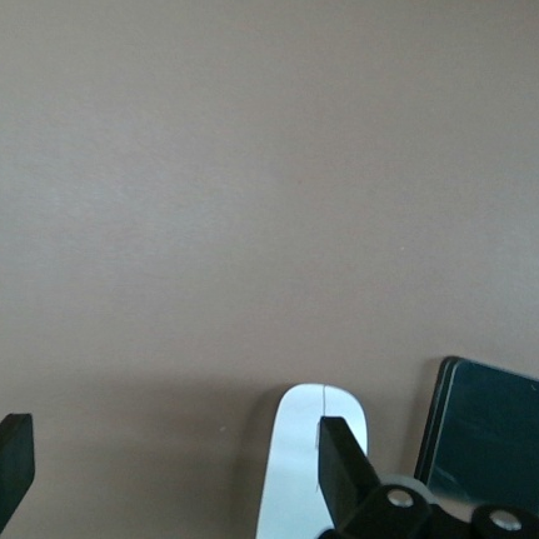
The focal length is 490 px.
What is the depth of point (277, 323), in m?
0.302
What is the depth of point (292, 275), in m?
0.305
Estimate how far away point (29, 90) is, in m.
0.306
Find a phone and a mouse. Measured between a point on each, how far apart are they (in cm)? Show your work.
Phone: at (492, 444), depth ≈ 29.8 cm
Mouse: at (299, 465), depth ≈ 27.8 cm
Difference in the image plane ≈ 12.4 cm
Depth difference = 29.8 - 27.8 = 2.0 cm
Total distance = √(difference in the image plane² + depth difference²) = √(12.4² + 2.0²) = 12.6 cm
